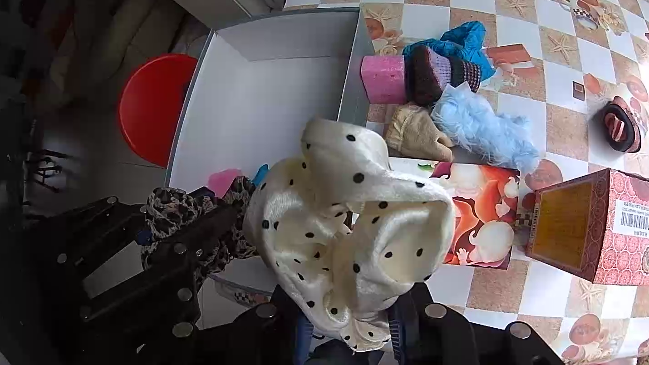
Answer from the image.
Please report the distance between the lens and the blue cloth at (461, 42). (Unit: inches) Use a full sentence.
Seen from the camera, the blue cloth at (461, 42) lies at a depth of 10.5 inches.
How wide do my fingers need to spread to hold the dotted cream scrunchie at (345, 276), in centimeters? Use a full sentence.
The real-world width of the dotted cream scrunchie at (345, 276) is close to 5.7 centimeters.
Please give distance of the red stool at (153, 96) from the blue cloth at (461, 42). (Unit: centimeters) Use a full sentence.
Measured point to point, the red stool at (153, 96) and the blue cloth at (461, 42) are 73.6 centimeters apart.
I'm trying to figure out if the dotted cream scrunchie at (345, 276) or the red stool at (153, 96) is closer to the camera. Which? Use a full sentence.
The dotted cream scrunchie at (345, 276) and the red stool at (153, 96) differ in depth, and the closer of them is the dotted cream scrunchie.
